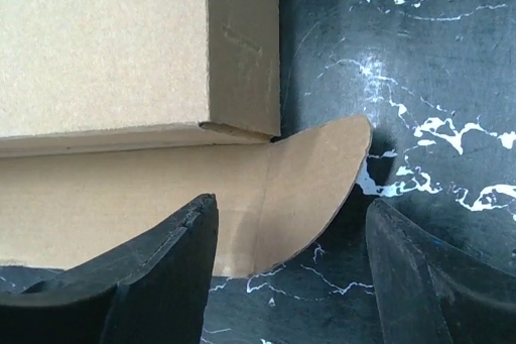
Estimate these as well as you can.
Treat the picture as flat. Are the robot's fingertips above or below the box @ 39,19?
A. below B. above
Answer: A.
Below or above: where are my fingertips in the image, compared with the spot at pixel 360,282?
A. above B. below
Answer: A.
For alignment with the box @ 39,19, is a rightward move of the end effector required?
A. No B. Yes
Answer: A.
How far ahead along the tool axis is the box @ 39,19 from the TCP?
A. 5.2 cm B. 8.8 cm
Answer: A.
